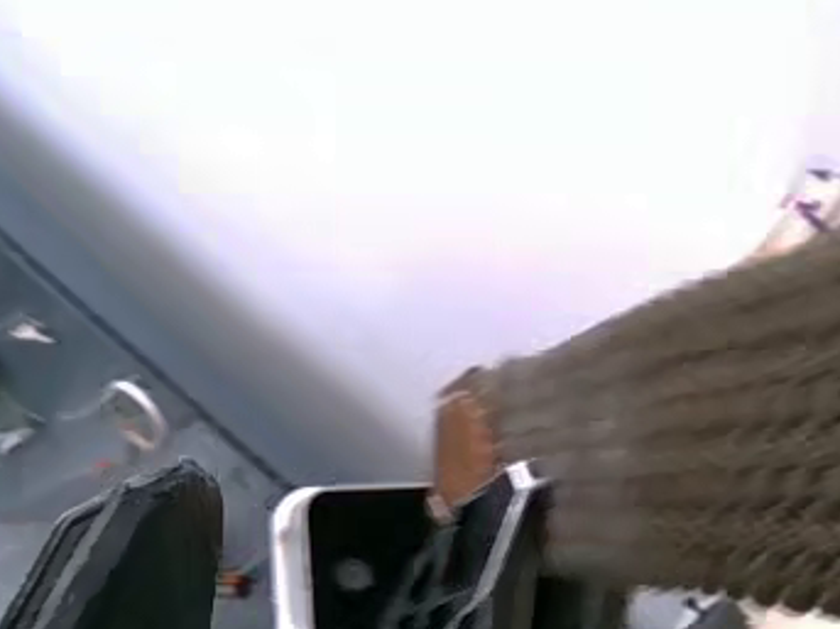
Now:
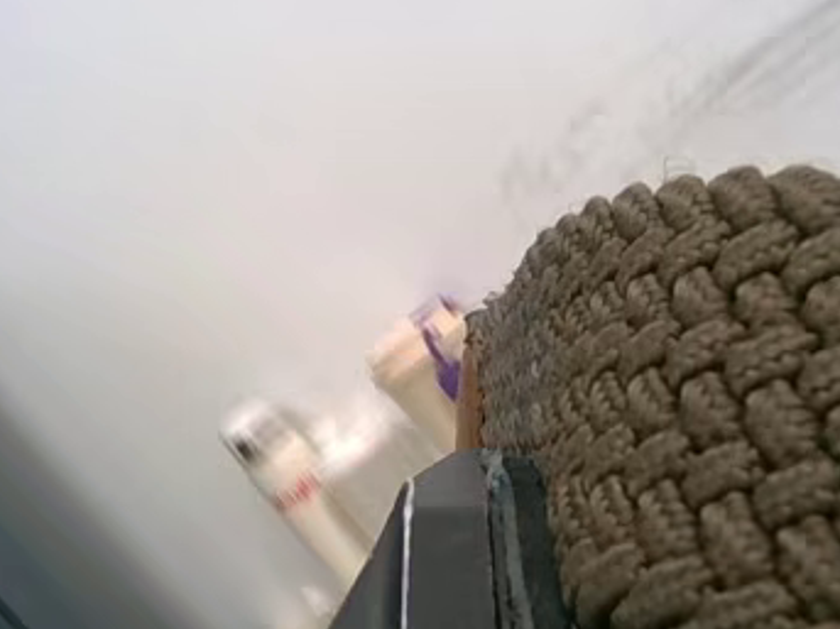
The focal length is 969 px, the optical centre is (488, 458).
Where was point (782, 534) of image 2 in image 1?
moved
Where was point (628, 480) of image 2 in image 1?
moved
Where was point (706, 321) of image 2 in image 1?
moved
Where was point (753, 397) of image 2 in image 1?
moved
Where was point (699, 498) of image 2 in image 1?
moved
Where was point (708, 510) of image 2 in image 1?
moved
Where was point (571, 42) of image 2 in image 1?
out of view
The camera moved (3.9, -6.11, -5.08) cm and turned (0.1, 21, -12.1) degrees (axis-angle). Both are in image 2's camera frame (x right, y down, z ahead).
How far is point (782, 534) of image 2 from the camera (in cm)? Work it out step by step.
In image 1: it moved, so can't triangulate
Depth: about 5.9 cm
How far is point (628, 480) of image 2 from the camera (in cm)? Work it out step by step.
In image 1: it moved, so can't triangulate
Depth: about 6.6 cm
